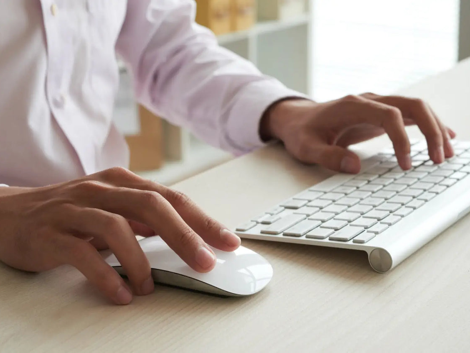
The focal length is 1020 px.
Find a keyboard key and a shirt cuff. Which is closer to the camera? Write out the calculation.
Keyboard key: pixel (283, 223), depth ≈ 68.2 cm
Shirt cuff: pixel (254, 113), depth ≈ 89.5 cm
Compare the depths: 68.2 < 89.5
Closer: keyboard key
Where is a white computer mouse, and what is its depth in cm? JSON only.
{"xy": [215, 281], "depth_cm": 60.9}
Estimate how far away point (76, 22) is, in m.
0.87
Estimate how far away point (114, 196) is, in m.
0.64
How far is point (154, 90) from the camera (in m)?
1.04
